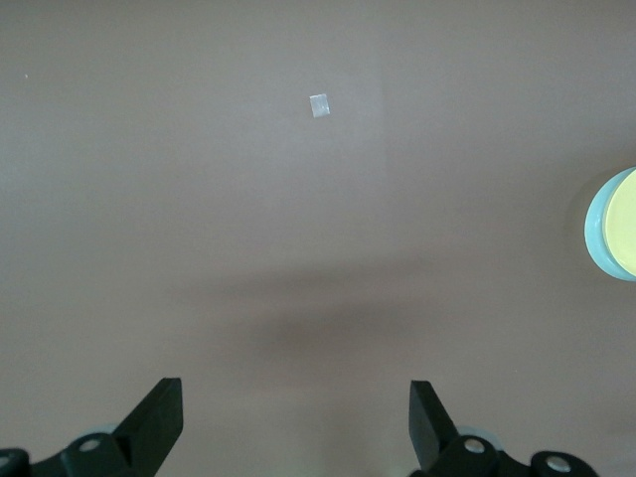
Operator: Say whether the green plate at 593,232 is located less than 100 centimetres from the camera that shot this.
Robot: Yes.
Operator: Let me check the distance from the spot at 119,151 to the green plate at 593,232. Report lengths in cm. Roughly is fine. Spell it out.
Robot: Seventy-three centimetres.
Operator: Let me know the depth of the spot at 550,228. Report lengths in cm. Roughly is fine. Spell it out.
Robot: Sixty centimetres.
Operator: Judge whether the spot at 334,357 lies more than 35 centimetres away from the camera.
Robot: Yes.
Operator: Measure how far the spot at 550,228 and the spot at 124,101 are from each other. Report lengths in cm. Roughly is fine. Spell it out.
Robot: Sixty-seven centimetres.
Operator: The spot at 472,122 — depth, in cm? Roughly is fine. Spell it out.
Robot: Fifty-seven centimetres.
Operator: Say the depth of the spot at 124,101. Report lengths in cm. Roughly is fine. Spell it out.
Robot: Fifty-six centimetres.
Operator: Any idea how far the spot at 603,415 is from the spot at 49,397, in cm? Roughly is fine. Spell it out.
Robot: Ninety-three centimetres.
